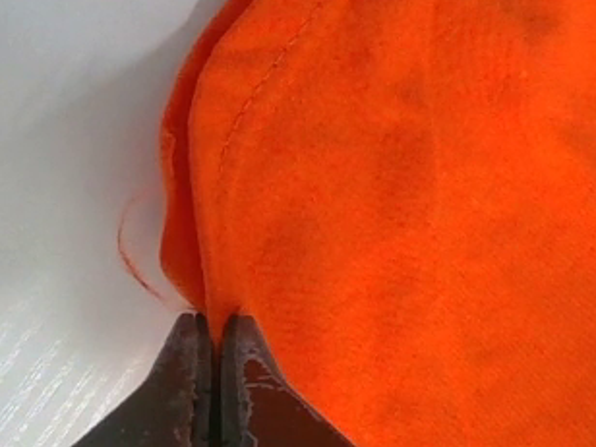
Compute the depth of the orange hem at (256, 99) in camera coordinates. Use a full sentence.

Relative to the camera, the orange hem at (256, 99) sits at a depth of 0.170 m.

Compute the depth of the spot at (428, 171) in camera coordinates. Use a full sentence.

Relative to the camera, the spot at (428, 171) sits at a depth of 0.190 m.

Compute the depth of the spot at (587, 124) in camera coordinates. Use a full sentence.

Relative to the camera, the spot at (587, 124) sits at a depth of 0.207 m.

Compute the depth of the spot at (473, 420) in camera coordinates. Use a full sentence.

Relative to the camera, the spot at (473, 420) sits at a depth of 0.204 m.

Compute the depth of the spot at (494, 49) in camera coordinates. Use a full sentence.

Relative to the camera, the spot at (494, 49) sits at a depth of 0.193 m.

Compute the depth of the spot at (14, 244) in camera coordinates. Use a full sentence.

Relative to the camera, the spot at (14, 244) sits at a depth of 0.152 m.

